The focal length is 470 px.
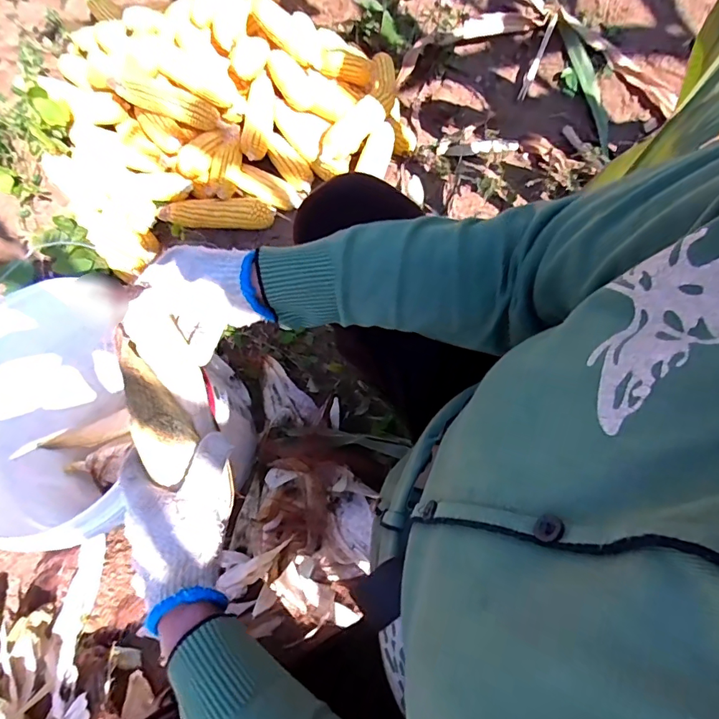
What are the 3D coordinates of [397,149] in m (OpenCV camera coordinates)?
(0.075, -0.413, 0.923)

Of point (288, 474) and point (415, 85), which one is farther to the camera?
point (415, 85)

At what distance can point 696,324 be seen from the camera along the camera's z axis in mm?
194

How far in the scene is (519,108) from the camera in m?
1.04

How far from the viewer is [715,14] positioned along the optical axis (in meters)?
0.41

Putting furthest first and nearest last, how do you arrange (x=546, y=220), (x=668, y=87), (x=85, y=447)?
(x=668, y=87), (x=85, y=447), (x=546, y=220)

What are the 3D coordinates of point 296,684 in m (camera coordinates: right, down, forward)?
(-0.044, 0.226, 0.326)

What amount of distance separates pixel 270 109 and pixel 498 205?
18.21 inches

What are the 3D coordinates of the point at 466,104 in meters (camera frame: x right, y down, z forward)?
(0.243, -0.575, 1.062)

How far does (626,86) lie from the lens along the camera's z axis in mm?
994

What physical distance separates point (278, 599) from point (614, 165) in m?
0.75

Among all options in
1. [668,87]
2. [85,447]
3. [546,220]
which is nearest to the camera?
[546,220]

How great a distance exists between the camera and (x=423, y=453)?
0.35m

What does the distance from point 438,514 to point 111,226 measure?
2.879 ft

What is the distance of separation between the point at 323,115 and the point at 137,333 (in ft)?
2.13

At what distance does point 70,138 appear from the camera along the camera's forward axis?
0.91m

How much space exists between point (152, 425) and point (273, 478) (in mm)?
416

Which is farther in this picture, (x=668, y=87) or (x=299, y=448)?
(x=668, y=87)

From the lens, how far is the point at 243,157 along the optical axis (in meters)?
0.88

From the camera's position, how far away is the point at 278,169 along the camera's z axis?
900 mm

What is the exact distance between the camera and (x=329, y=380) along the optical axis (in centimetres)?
82.9

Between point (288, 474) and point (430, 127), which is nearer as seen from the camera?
point (288, 474)

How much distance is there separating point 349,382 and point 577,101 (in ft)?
2.61
